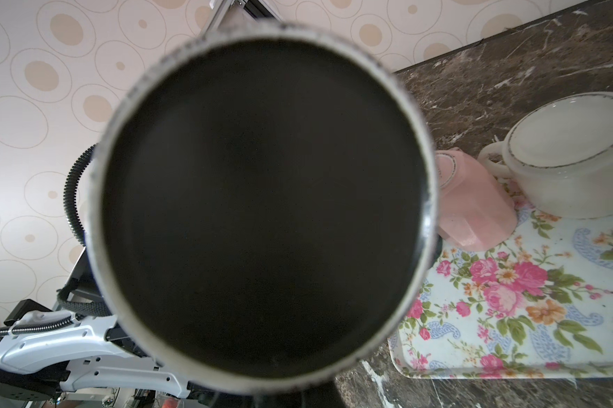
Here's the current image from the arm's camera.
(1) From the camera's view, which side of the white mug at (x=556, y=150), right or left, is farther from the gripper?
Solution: right
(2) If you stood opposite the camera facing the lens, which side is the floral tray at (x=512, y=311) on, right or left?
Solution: left
